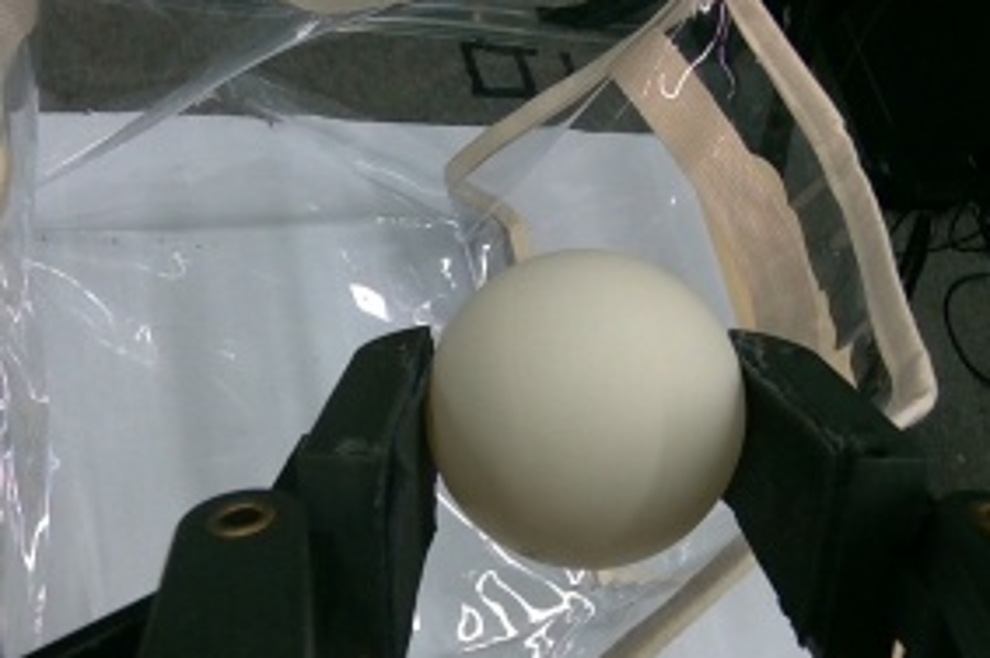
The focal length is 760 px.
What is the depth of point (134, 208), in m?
0.33
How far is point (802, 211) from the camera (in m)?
0.27
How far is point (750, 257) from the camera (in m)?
0.29
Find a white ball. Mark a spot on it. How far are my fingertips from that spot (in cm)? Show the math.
Where the fingertips would meet: at (576, 403), depth: about 11.2 cm
White ball: at (585, 386), depth: about 8.6 cm
Forward = object depth - fingertip depth = 8.6 - 11.2 = -2.6 cm
Right of the fingertips: about -0.1 cm
Down from the fingertips: about -0.4 cm
Total distance = sqrt(forward^2 + right^2 + down^2) = sqrt((-2.6)^2 + (-0.1)^2 + (-0.4)^2) = 2.6 cm
